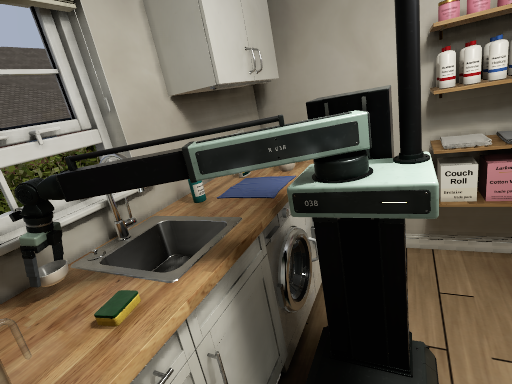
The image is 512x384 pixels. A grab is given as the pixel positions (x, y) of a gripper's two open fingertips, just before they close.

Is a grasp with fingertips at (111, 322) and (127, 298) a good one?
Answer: No

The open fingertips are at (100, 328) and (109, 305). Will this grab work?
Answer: Yes

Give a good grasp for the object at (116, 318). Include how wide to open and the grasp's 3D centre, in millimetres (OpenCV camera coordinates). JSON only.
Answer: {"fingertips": [[92, 323], [123, 322]], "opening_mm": 89, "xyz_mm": [-358, 316, 709]}

